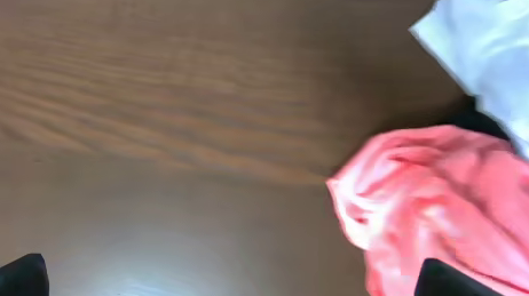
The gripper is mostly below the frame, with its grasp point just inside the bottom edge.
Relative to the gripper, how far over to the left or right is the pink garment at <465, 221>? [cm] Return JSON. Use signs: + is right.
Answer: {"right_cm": 16.3}
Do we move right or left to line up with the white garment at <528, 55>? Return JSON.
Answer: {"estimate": "right"}
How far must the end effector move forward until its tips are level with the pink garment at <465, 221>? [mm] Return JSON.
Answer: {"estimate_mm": 145}
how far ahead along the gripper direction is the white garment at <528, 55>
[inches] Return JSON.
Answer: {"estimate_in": 9.6}
